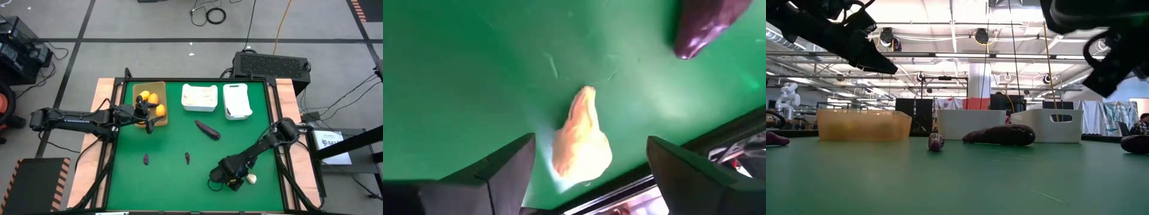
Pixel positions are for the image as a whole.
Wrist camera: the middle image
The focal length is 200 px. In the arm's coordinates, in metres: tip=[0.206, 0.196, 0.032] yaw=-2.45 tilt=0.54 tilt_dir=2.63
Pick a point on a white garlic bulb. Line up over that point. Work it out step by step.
White garlic bulb: at (580, 140)
Spot straight below the gripper: (585, 114)
Error right in the image ≈ -0.005 m
Error up in the image ≈ -0.011 m
Image right, in the arm's axes = (cos(yaw), sin(yaw)) = (cos(-2.45), sin(-2.45)) = (-0.770, -0.638)
Image up, in the arm's axes = (-sin(yaw), cos(yaw)) = (0.638, -0.770)
Move = error right × image right + error up × image up = -0.005 × (-0.770, -0.638) + (-0.011) × (0.638, -0.770) = (-0.003, 0.012) m
New position = tip + move = (0.206, 0.196) + (-0.003, 0.012) = (0.203, 0.208) m
Length of the move = √((-0.003)² + 0.012²) = 0.012 m
Lined up before the move (within 0.02 m)? 0.012 < 0.02, so yes
